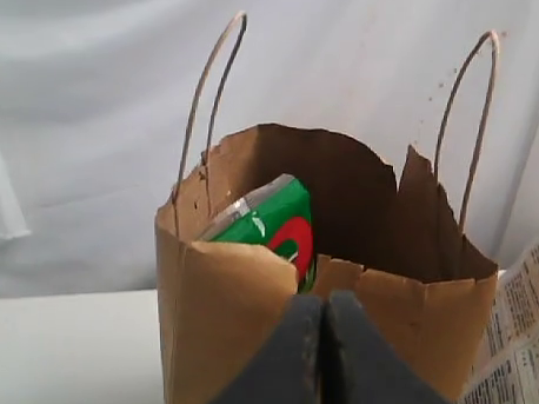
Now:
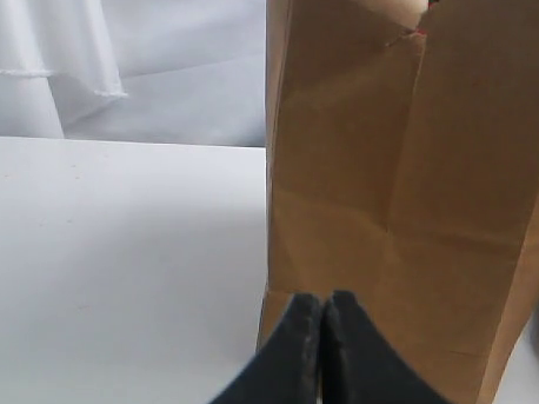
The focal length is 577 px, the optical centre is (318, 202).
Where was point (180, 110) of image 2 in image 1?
[88, 238]
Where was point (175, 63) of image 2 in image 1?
[80, 196]
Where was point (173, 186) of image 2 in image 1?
[84, 357]
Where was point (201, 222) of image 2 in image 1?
[114, 401]
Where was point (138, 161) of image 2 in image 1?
[46, 327]
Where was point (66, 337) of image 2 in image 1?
out of view
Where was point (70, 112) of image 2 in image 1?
out of view
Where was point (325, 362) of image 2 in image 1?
on the gripper
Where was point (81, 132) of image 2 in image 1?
out of view
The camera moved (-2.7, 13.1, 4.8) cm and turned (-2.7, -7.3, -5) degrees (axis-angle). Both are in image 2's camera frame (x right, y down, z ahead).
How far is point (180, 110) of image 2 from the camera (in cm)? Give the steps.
Same point in image 1: (88, 238)
Lens distortion: small
Without the rotation = (88, 238) rotated by (2.7, 7.3, 5) degrees = (169, 194)
Disparity in y = 194 - 110 = 84 px
Pixels from centre = 194 - 202 = -8 px
Depth = (focal length × move down - pixels from centre × move ahead) / disparity = (577 × 13.1 - (-8) × 4.8) / 84 = (7558.7 - (-38.4)) / 84 = 7597.1 / 84 = 90.4 cm
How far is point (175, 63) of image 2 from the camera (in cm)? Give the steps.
Same point in image 1: (80, 196)
Lens distortion: small
Without the rotation = (80, 196) rotated by (2.7, 7.3, 5) degrees = (164, 153)
Disparity in y = 153 - 63 = 90 px
Pixels from centre = 153 - 202 = -49 px
Depth = (focal length × move down - pixels from centre × move ahead) / disparity = (577 × 13.1 - (-49) × 4.8) / 90 = (7558.7 - (-235.2)) / 90 = 7793.9 / 90 = 86.6 cm
